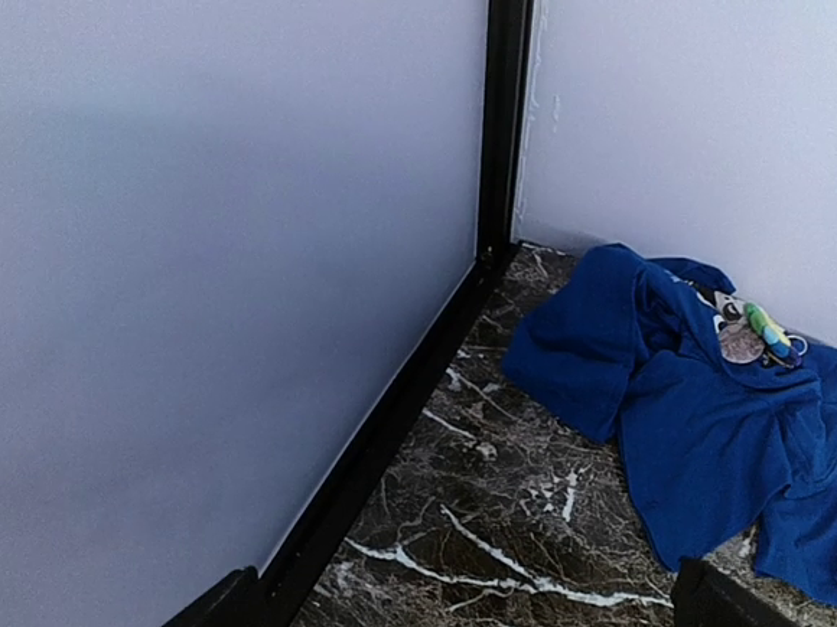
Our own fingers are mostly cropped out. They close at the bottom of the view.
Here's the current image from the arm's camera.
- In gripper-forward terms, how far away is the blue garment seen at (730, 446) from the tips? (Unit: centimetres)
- 22.6 cm
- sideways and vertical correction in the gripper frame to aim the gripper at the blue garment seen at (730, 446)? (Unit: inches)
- right by 8.8 in; down by 5.2 in
